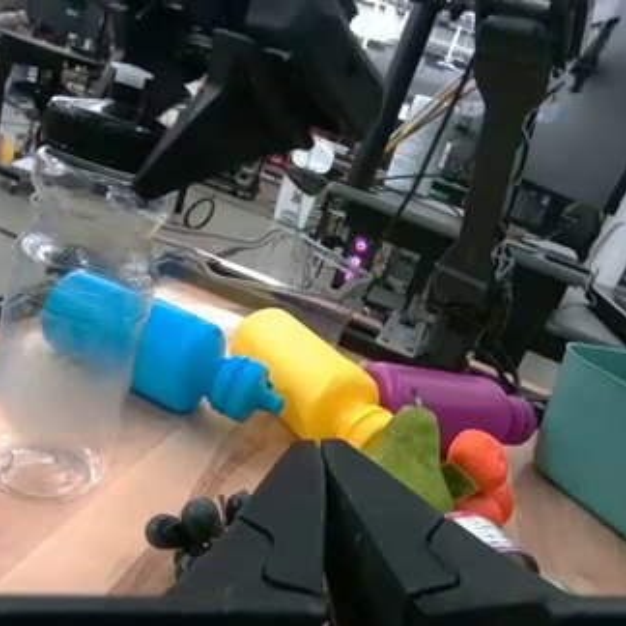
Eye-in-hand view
Query: Along the gripper's forward direction, how far do the fingertips have left to the black lid (inches)?
Result: 7.8 inches.
Query: Along the gripper's forward direction, how far do the fingertips have left to the yellow bottle @ <325, 387> (inches)?
Result: 13.2 inches.
Query: Along the gripper's forward direction, how far do the fingertips have left to the blue bottle @ <188, 373> (inches)?
Result: 13.2 inches.
Query: Say the move that gets the fingers lined up with the black lid. [inches]
Result: 3.4 inches left and 2.2 inches up.
Query: How far to the side of the end effector does the yellow bottle @ <325, 387> lie (inches)?
Result: 1.3 inches right.
